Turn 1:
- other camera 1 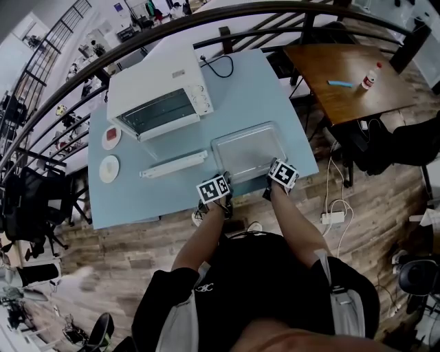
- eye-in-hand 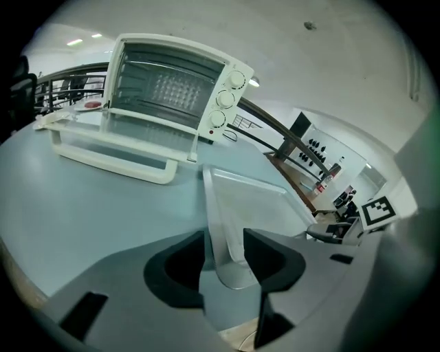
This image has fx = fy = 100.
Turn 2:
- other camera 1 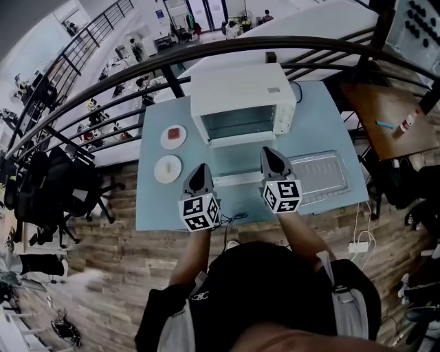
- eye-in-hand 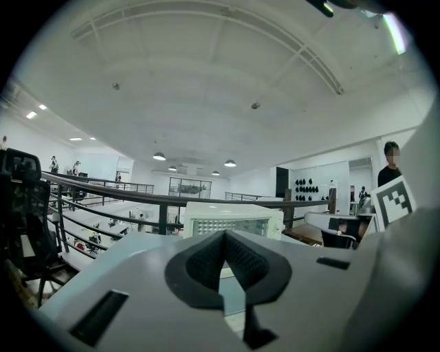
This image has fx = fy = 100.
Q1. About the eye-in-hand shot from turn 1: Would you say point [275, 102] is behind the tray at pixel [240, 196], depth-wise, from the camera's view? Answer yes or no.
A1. yes

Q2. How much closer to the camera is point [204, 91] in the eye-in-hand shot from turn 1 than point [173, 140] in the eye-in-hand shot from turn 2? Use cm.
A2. 364.3cm

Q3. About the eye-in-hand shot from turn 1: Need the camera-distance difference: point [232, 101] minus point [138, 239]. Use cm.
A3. ~16.7cm

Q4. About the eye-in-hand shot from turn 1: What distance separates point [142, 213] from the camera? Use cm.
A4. ~10.2cm

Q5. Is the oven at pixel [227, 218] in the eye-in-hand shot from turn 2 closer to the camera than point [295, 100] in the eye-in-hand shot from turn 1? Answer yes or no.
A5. yes

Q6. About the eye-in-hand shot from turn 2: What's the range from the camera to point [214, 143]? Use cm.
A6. ~430.4cm

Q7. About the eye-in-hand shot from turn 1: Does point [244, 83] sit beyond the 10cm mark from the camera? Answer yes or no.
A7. yes

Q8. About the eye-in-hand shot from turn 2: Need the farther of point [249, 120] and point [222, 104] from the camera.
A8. point [249, 120]

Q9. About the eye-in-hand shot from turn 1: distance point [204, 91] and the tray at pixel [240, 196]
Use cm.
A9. ~48.8cm

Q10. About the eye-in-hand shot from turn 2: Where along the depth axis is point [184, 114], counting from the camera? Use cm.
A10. ~283.5cm

